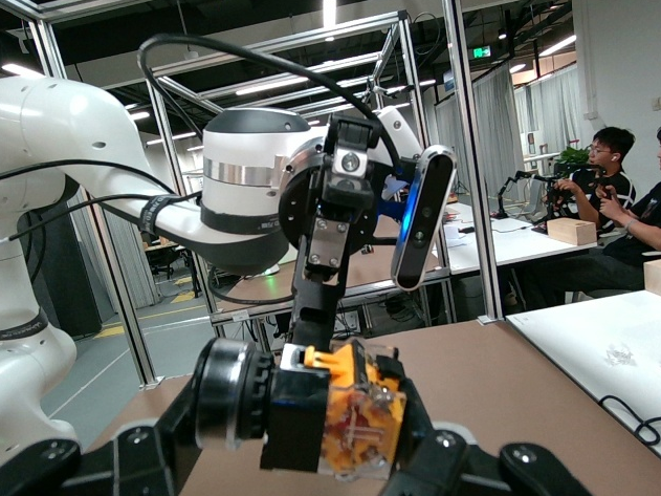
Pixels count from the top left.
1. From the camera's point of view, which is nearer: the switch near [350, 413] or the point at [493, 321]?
The switch near [350, 413].
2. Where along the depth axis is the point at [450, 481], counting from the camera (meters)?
0.094 meters.
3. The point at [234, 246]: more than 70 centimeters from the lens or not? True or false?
False.
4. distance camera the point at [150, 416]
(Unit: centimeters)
112.1 centimeters.
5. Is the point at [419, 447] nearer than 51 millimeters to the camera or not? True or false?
False.
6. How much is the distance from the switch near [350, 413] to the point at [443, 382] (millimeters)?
969 millimeters.
